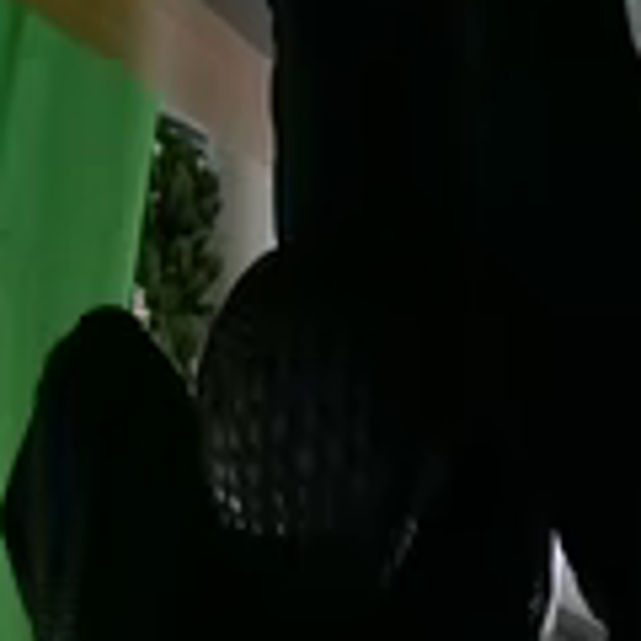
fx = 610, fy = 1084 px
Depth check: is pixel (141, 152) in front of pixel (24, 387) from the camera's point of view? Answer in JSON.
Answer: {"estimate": false}
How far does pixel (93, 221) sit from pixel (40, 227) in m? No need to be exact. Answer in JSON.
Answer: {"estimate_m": 0.1}
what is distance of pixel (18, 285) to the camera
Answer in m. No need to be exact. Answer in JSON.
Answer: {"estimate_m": 1.2}
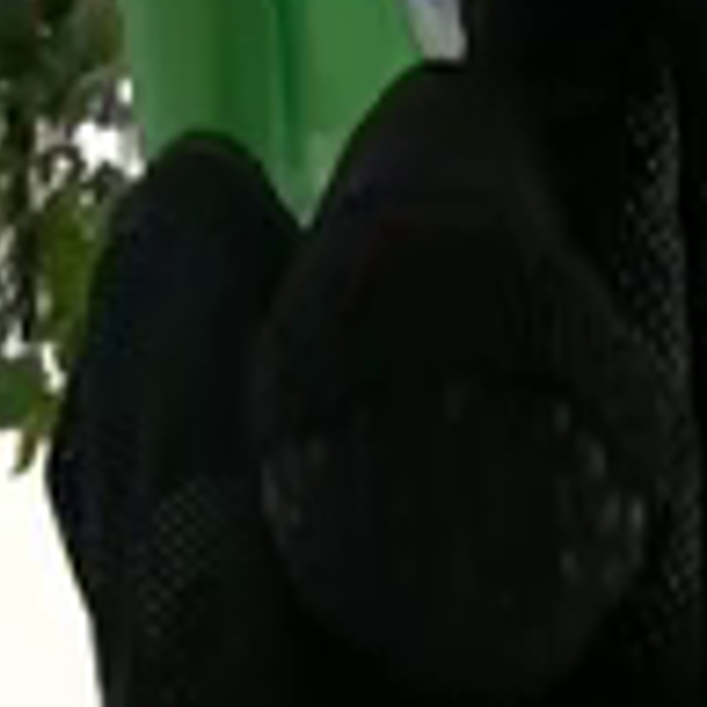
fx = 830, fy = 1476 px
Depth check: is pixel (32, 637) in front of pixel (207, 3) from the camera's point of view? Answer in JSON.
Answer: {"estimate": false}
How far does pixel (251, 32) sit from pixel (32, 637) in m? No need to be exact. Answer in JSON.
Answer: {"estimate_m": 2.4}
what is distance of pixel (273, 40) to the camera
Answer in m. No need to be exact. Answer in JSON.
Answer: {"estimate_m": 1.3}
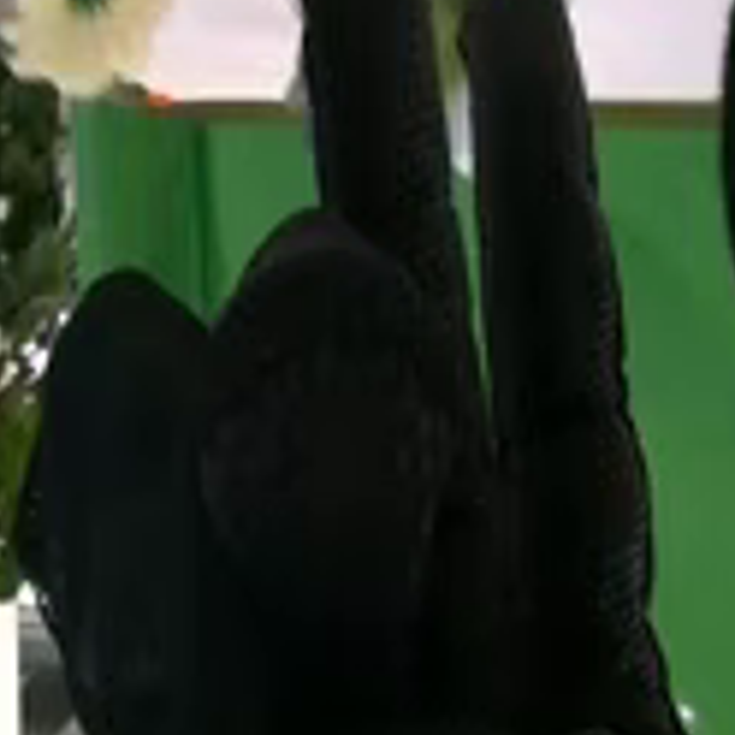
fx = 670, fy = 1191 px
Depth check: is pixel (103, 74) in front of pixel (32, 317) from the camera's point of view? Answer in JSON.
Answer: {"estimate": true}
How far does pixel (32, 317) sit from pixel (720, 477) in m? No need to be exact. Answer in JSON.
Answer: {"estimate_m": 2.6}
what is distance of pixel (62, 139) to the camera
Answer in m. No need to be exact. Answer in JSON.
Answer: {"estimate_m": 2.8}
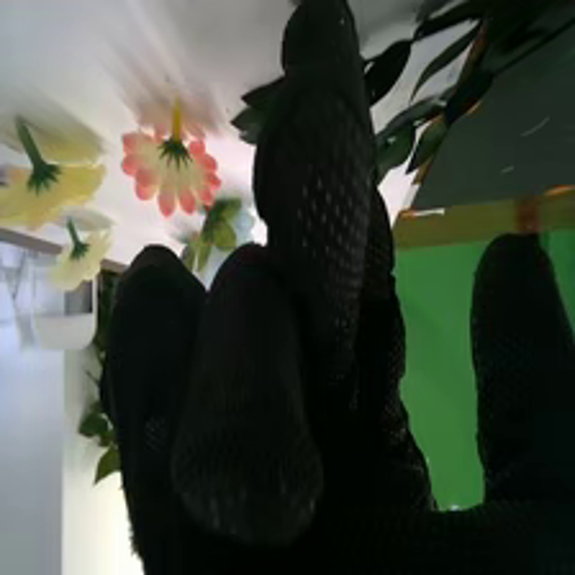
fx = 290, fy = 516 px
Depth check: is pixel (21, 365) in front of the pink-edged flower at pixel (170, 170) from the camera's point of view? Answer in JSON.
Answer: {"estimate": false}
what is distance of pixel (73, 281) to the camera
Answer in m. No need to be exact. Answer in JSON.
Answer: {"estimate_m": 0.2}
